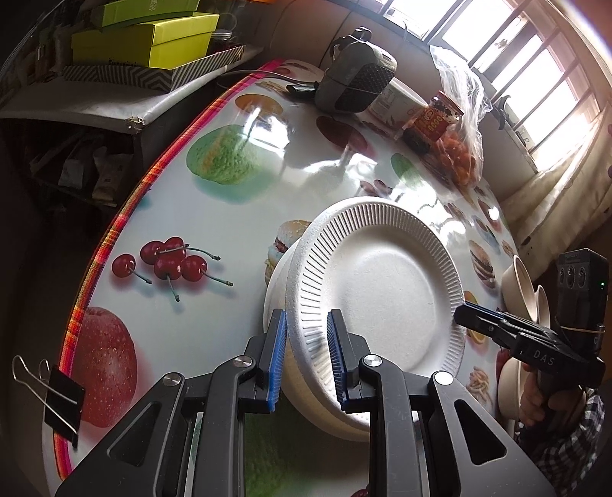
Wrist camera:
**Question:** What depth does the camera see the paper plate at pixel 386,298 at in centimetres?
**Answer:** 16.2 cm.

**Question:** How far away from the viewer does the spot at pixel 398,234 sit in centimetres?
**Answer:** 18.4 cm.

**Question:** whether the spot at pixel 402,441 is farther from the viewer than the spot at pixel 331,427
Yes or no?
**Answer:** No.

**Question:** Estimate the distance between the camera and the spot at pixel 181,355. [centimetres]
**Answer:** 11.9 cm.

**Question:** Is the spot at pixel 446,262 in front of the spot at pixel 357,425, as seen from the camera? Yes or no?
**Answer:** No.

